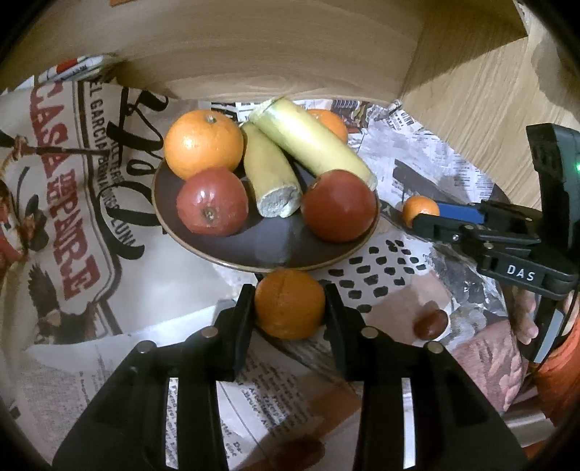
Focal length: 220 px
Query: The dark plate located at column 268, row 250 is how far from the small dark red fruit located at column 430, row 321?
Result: My estimate is 12.1 centimeters.
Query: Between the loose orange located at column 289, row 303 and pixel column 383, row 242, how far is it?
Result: Close to 11.7 centimeters.
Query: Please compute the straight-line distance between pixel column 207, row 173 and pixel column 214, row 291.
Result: The distance is about 7.3 centimeters.
